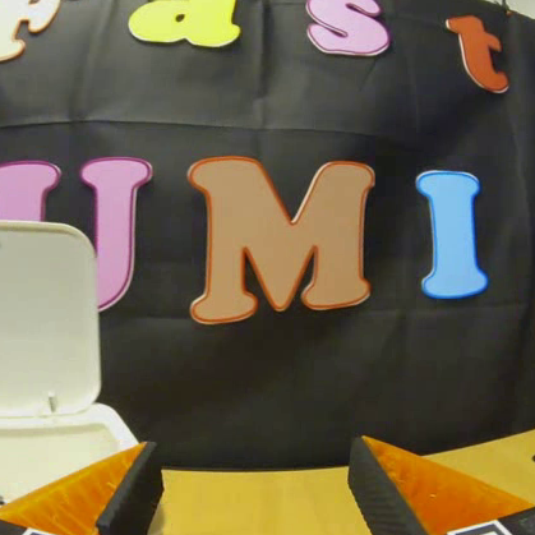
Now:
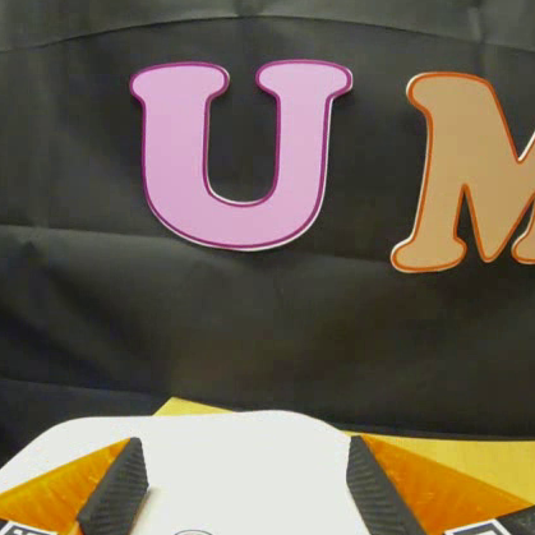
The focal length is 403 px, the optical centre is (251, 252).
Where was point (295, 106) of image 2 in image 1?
[108, 196]
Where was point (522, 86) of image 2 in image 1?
[297, 159]
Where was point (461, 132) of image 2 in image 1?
[236, 205]
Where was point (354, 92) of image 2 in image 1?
[154, 181]
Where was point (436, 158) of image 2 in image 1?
[216, 229]
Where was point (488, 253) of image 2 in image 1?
[279, 303]
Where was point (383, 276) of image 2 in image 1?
[193, 329]
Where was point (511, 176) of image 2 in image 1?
[287, 237]
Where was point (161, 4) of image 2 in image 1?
[14, 108]
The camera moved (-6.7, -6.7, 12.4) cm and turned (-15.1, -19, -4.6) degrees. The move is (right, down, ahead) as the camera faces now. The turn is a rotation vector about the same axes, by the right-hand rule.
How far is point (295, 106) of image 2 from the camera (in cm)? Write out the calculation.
Match in image 1: (108, 196)
Lens distortion: too large to triangulate
Depth by eye ≈ 49.6 cm
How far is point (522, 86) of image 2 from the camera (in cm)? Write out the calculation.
Match in image 1: (297, 159)
Lens distortion: too large to triangulate
Depth by eye ≈ 42.1 cm
